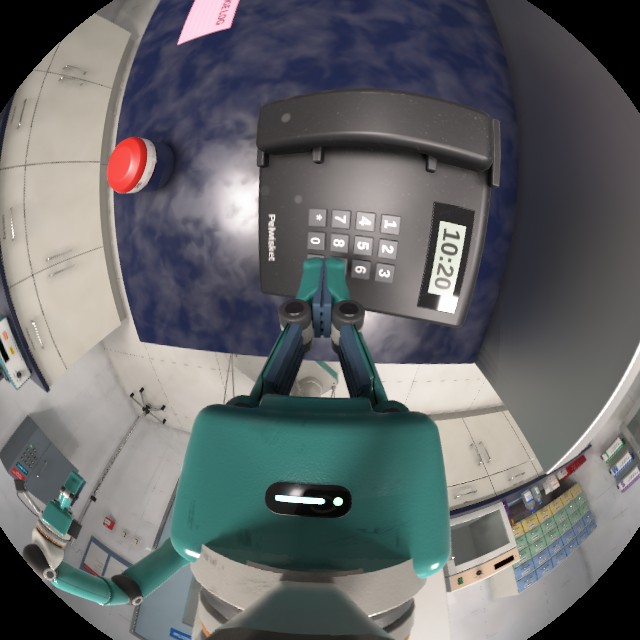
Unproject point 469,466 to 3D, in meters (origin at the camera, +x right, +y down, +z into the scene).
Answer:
(0.964, 0.945, 1.046)

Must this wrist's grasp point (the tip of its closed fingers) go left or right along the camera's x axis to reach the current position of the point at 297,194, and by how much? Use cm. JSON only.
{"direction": "left", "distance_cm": 2.2}

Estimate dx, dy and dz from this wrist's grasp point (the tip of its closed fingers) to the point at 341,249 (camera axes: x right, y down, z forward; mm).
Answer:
(15, -38, 47)

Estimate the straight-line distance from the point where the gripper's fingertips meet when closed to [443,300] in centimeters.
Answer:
10.9

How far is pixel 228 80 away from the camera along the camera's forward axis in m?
0.136

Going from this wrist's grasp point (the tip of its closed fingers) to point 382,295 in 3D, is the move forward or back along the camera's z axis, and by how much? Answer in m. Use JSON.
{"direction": "forward", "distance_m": 0.056}

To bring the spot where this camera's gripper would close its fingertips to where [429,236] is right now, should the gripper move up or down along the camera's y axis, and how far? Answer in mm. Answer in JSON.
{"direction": "up", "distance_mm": 46}

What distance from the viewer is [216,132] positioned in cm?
16.8

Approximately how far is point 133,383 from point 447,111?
246.1 centimetres

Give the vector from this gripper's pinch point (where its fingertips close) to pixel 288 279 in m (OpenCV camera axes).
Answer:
(-0.032, -0.018, 0.078)

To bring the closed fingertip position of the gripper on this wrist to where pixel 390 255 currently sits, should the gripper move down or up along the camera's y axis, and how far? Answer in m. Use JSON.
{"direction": "up", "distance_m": 0.031}

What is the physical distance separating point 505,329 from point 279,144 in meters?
0.315

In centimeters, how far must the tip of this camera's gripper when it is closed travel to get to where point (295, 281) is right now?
8.3

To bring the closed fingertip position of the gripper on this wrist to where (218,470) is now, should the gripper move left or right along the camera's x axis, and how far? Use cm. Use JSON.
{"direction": "left", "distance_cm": 2.7}

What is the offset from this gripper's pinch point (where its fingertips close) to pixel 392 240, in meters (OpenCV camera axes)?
(0.054, -0.042, 0.032)

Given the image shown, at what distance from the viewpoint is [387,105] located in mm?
95

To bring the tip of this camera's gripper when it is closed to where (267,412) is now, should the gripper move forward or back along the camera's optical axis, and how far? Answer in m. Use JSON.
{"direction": "back", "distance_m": 0.078}

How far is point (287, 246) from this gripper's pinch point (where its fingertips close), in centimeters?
8.6

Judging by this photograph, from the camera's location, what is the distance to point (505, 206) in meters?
0.186

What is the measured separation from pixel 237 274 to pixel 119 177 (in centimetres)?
17.6
